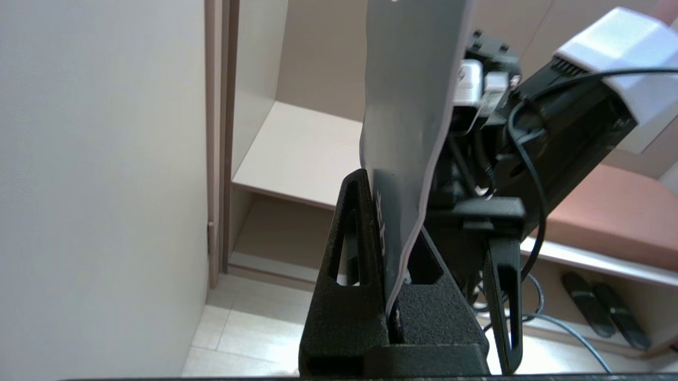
- Pick the nearer of the spot at 27,205 and the spot at 530,60.
- the spot at 27,205
- Report the depth value at the spot at 320,163. Give it in inches. A rough figure will do.
- 41 inches
- The spot at 58,242 is how far from the camera, in inches? A rough figure will do.
- 14 inches
- The spot at 50,63 and the spot at 246,228: which of them is farther from the lens?
- the spot at 246,228
- Depth reading at the spot at 225,116, in inches? A rough figure will do.
- 29 inches
- I'd like to know the distance between the spot at 320,163 and the spot at 27,205. Give it in inches. A rough figure will do.
- 31 inches
- What's the length of the vector from the spot at 246,228 to the spot at 225,116, in inches? A rough figure will do.
- 25 inches
